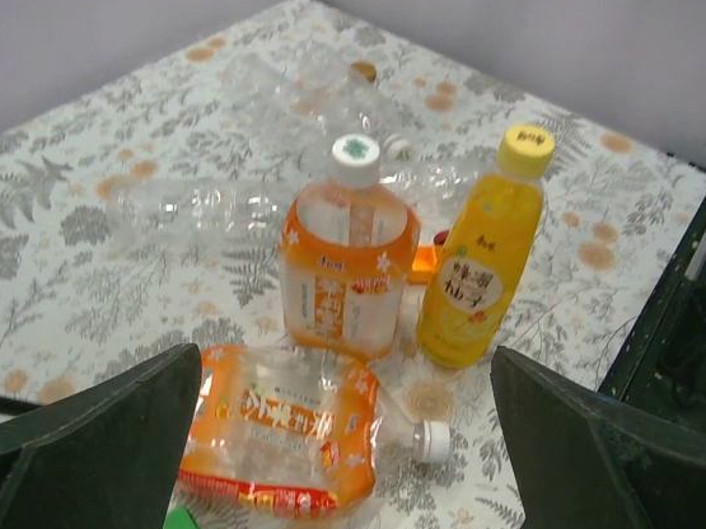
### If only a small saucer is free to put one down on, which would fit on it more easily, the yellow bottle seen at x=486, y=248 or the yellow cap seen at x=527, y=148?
The yellow cap.

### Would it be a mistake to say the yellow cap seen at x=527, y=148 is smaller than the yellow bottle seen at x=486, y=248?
No.

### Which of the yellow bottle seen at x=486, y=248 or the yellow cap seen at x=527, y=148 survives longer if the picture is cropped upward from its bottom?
The yellow cap.

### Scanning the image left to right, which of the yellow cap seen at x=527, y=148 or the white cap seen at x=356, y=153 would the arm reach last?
The yellow cap.

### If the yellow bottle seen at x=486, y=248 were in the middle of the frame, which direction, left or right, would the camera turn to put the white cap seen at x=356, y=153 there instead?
Left.

